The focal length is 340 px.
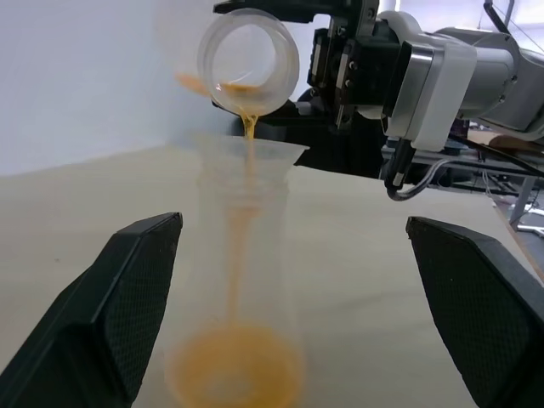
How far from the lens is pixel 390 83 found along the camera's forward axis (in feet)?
0.573

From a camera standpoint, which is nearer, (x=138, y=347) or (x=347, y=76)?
(x=138, y=347)

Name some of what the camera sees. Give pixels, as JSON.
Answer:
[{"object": "funnel", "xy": [246, 153]}, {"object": "bottle", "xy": [242, 288]}]

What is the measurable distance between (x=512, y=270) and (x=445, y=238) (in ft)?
0.053

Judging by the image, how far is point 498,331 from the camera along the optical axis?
63mm

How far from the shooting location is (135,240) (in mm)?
71

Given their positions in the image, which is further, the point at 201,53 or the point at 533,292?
the point at 201,53

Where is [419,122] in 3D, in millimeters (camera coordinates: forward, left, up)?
(166, -74, 41)

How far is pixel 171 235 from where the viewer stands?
9.2cm

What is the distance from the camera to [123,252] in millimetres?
68

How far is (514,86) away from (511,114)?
22 mm

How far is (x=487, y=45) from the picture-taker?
0.661 ft

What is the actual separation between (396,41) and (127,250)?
171mm

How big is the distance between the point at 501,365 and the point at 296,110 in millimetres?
171

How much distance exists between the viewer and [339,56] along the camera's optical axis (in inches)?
7.55

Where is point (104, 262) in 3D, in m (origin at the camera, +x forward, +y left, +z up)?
(0.066, 0.033, -0.011)

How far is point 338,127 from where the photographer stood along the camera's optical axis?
7.56 inches
